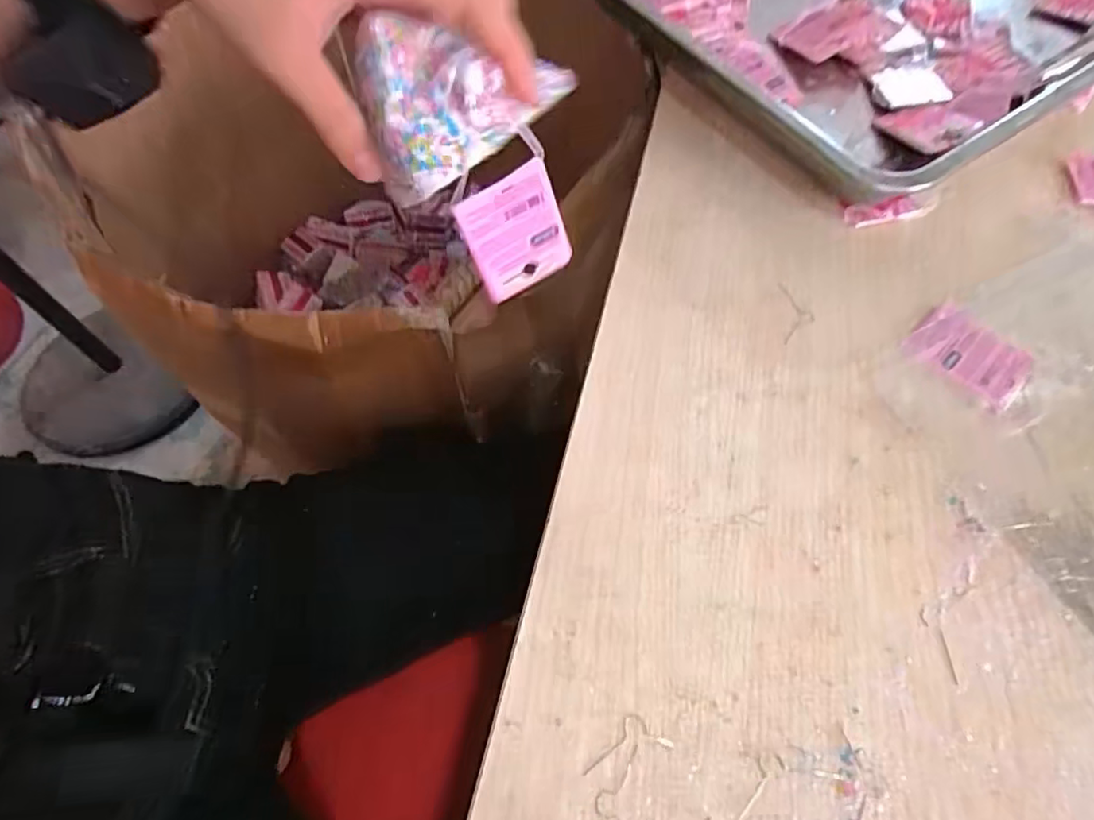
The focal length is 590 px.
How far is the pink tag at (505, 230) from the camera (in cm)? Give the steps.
Opposite edges: (493, 183), (539, 284)
Real size ≈ 5.1 cm
Size in the image = sqrt((539 - 493)^2 + (284 - 183)^2) = 111 px
Distance = focal length * real size / size in the image = 590 * 5.1 / 111 = 27.1 cm
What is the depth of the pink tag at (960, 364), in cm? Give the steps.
Opposite edges: (918, 323), (1024, 392)
Real size ≈ 6.9 cm
Size in the image = sqrt((1024 - 918)^2 + (392 - 323)^2) = 126 px
Distance = focal length * real size / size in the image = 590 * 6.9 / 126 = 32.3 cm
